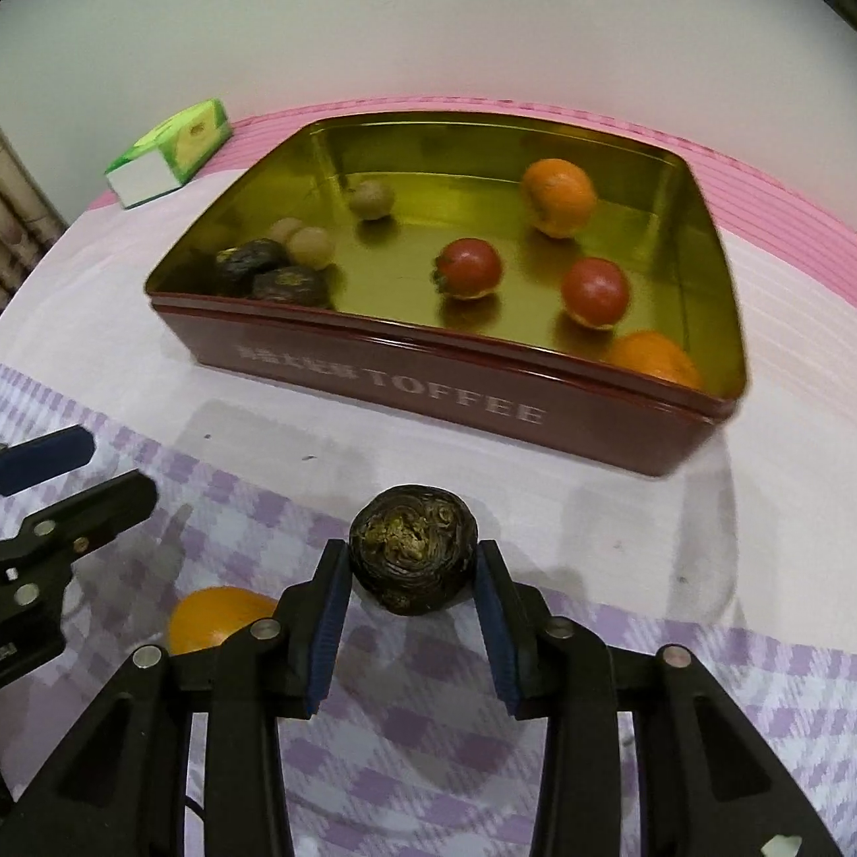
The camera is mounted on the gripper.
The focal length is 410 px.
From the look of it, the orange fruit at <561, 198> is 15.6 cm from the camera.
The dark wrinkled round fruit at <414, 540> is approximately 3.7 cm in width.
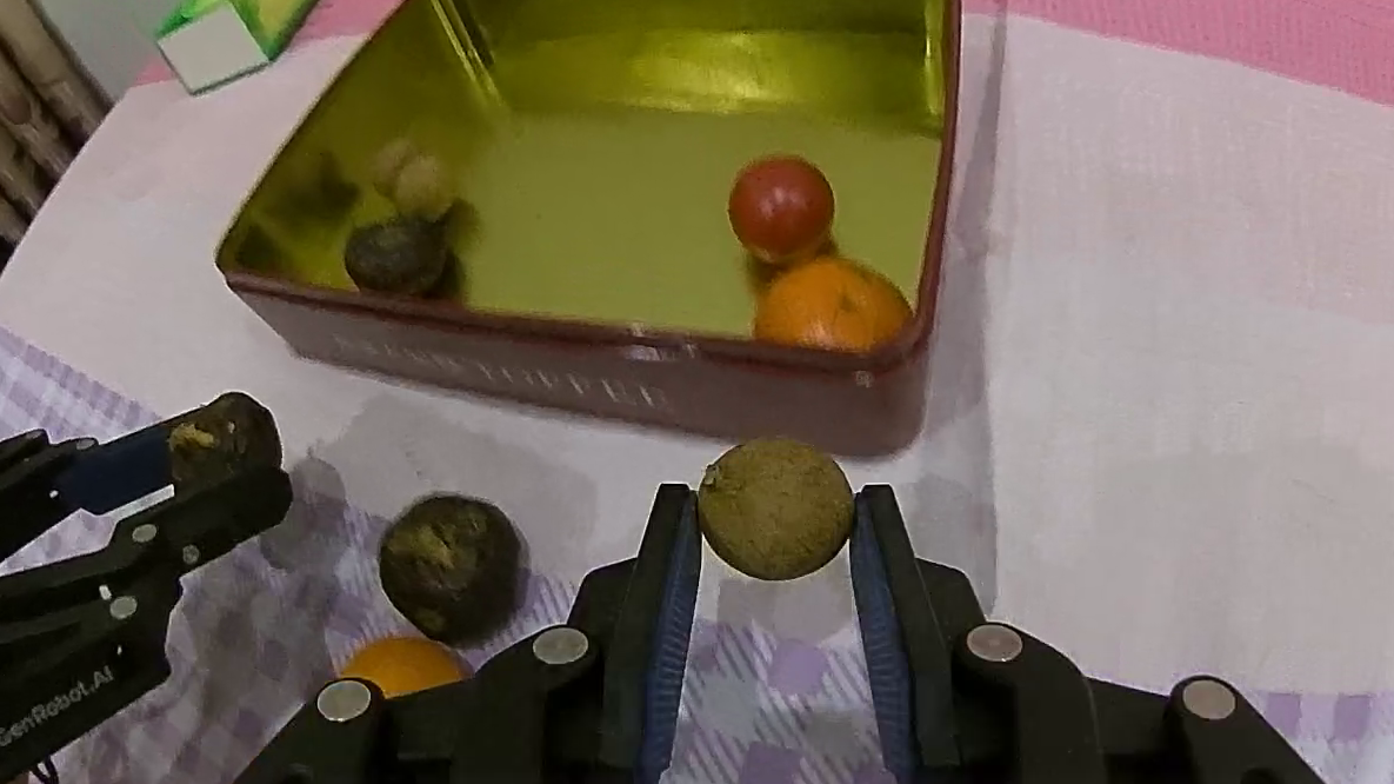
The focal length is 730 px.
From the look of it, the small brown-green fruit at <773, 502> is 10.9 cm from the camera.
The small brown-green fruit at <773, 502> is approximately 2.4 cm in width.
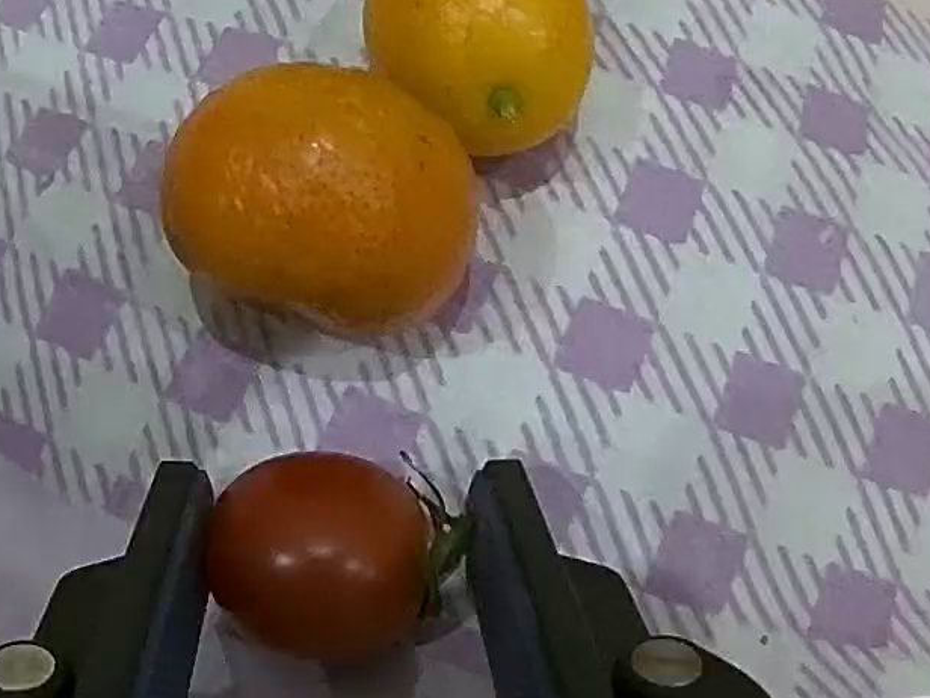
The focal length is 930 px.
From the look of it, the orange fruit at <313, 189> is 11.1 cm from the camera.
The orange fruit at <313, 189> is approximately 4.1 cm in width.
